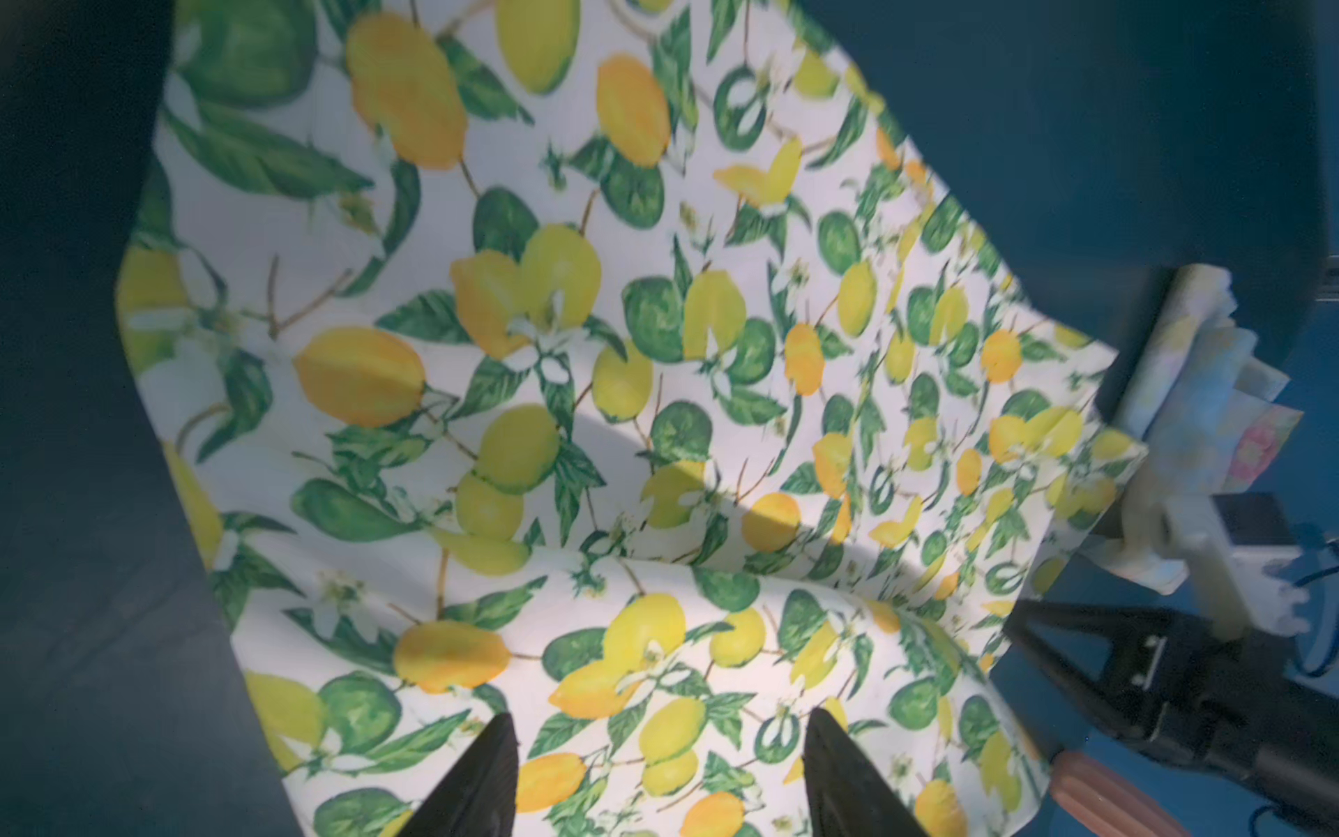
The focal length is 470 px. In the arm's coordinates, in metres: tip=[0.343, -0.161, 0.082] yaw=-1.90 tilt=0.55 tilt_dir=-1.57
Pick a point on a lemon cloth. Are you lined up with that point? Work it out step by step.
Lemon cloth: pixel (634, 437)
Where the gripper would land: (586, 579)
Offset right in the image ≈ 0.025 m
Offset up in the image ≈ 0.030 m
Image right, in the arm's axes = (cos(yaw), sin(yaw)) = (cos(-1.90), sin(-1.90)) = (-0.323, -0.946)
Image up, in the arm's axes = (-sin(yaw), cos(yaw)) = (0.946, -0.323)
Move = offset right × image right + offset up × image up = 0.025 × (-0.323, -0.946) + 0.030 × (0.946, -0.323) = (0.020, -0.033) m
New position = tip + move = (0.343, -0.161) + (0.020, -0.033) = (0.363, -0.194) m
Length of the move = √(0.020² + (-0.033)²) = 0.039 m
Lined up (within 0.02 m)? 0.039 ≥ 0.02, so no
